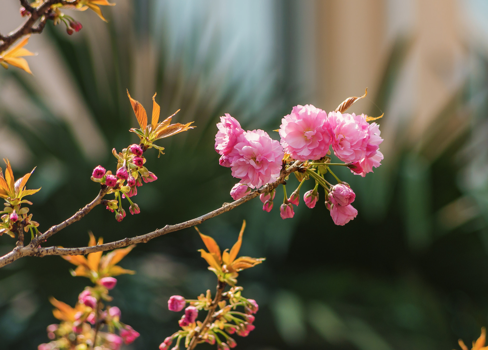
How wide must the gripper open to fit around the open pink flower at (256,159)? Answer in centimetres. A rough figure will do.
4 centimetres
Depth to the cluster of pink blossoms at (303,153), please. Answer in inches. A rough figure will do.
14 inches
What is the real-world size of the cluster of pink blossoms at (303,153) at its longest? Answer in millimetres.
114 millimetres
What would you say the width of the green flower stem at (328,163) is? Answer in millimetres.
2 millimetres
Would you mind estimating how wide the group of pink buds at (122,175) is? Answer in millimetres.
46 millimetres
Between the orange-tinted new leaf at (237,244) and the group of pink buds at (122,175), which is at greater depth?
the orange-tinted new leaf
